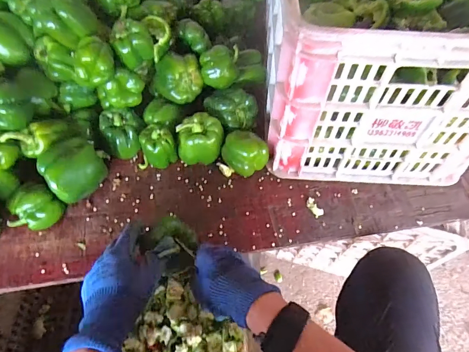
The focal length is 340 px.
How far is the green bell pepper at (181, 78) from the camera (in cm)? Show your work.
Edges: (178, 54), (178, 104)
True span ≈ 8.9 cm
Span in the image = 104 − 54 = 50 px
Depth = focal length × true span ÷ span in the image = 340 × 8.9 ÷ 50 = 60.5 cm
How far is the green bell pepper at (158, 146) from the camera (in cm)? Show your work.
Edges: (158, 124), (158, 169)
True span ≈ 7.7 cm
Span in the image = 169 − 124 = 45 px
Depth = focal length × true span ÷ span in the image = 340 × 7.7 ÷ 45 = 58.2 cm
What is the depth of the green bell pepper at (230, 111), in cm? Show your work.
Edges: (203, 106), (258, 106)
True span ≈ 9.7 cm
Span in the image = 258 − 203 = 55 px
Depth = focal length × true span ÷ span in the image = 340 × 9.7 ÷ 55 = 60.0 cm
